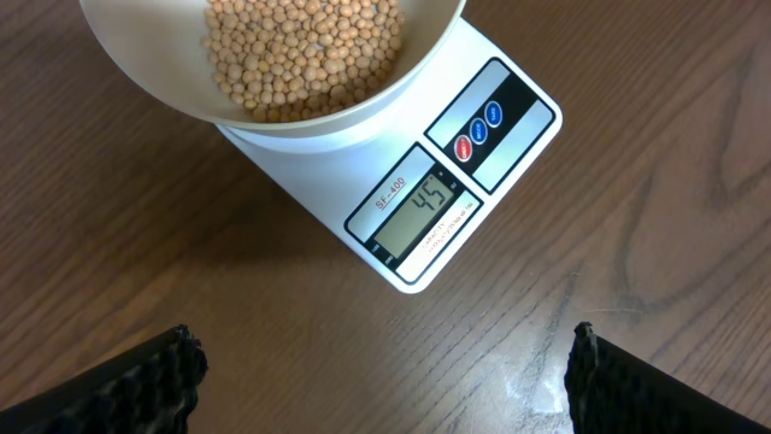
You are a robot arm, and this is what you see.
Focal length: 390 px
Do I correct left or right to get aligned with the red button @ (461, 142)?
Right.
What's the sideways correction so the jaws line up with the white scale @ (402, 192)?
8 mm right.
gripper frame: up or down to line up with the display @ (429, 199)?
Down.
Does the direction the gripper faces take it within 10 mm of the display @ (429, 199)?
No.
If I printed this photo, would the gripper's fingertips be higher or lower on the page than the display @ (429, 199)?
Lower.
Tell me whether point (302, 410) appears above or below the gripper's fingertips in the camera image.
Below.
